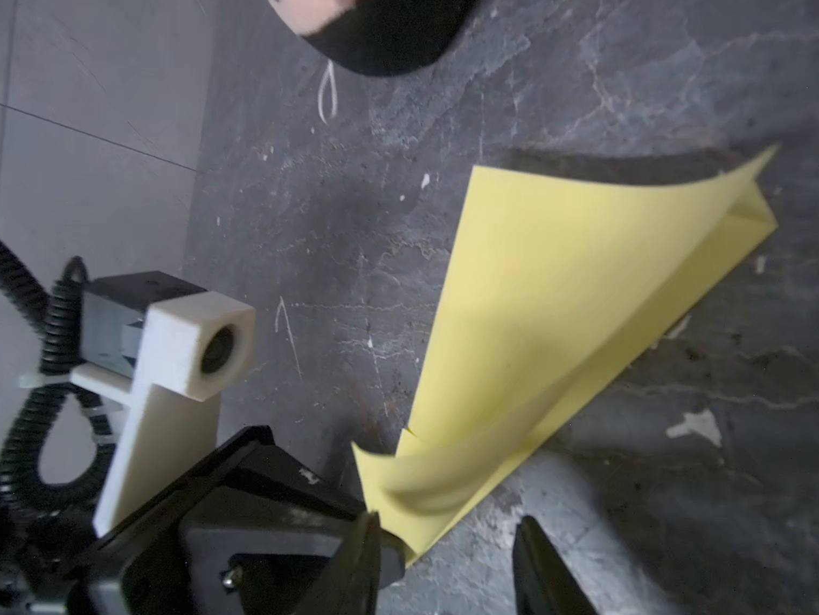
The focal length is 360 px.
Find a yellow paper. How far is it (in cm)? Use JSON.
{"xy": [582, 262], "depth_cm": 10.8}
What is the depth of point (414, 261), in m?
0.166
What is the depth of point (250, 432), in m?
0.192
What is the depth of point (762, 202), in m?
0.084
